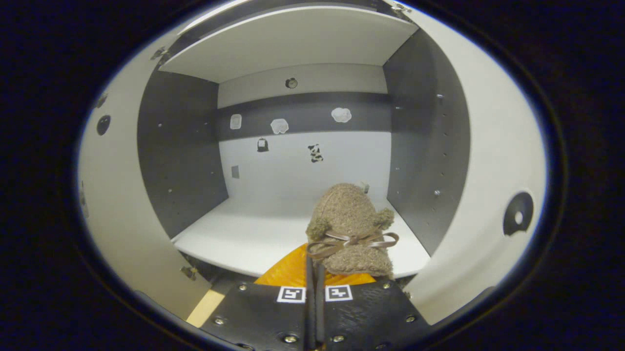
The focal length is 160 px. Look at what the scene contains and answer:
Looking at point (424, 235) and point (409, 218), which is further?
point (409, 218)

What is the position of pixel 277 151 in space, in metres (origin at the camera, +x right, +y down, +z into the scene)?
(-0.097, -0.084, 0.405)

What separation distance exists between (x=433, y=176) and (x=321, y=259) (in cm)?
22.0

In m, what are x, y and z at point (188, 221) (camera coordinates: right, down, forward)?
(-0.302, 0.114, 0.276)

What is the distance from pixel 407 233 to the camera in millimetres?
253

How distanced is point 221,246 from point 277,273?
8.74 inches

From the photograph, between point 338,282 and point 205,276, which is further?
point 205,276

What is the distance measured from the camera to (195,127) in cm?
29.7

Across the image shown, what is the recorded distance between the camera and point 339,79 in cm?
32.7

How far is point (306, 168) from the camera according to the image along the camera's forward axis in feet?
1.361

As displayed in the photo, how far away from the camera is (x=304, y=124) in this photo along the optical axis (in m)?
0.375

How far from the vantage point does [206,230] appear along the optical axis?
0.281 meters

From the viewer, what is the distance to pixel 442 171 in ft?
0.563

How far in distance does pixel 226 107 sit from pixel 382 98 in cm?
44.4

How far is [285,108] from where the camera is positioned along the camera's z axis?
14.33 inches

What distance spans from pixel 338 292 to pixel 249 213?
35.6 cm
